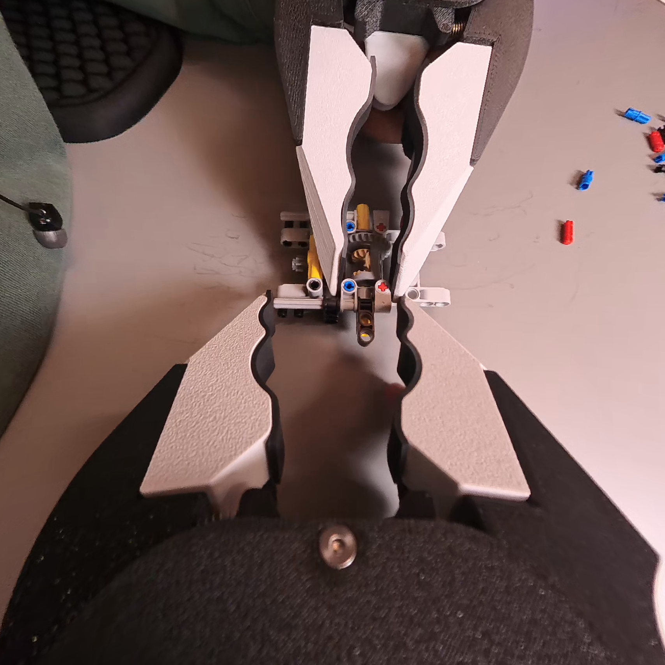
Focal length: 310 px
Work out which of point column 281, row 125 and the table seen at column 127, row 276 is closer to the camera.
the table seen at column 127, row 276
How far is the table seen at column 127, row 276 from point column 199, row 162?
0.090 metres
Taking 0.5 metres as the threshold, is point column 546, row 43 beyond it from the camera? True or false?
false
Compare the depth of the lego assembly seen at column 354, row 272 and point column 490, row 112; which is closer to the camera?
point column 490, row 112
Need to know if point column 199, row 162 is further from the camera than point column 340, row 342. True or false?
true
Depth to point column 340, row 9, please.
0.113 metres
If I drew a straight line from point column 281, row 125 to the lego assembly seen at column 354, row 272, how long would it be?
0.138 metres
